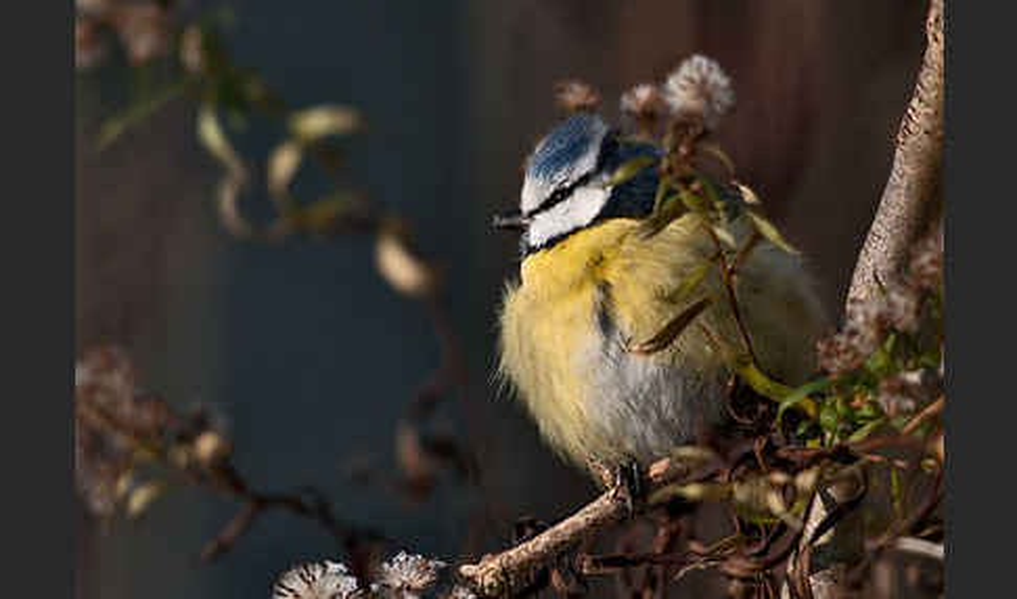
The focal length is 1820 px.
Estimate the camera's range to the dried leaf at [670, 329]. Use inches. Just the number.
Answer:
12.4
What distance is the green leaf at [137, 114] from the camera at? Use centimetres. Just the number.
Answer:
42.3
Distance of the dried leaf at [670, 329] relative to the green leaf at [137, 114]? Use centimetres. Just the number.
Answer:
16.5
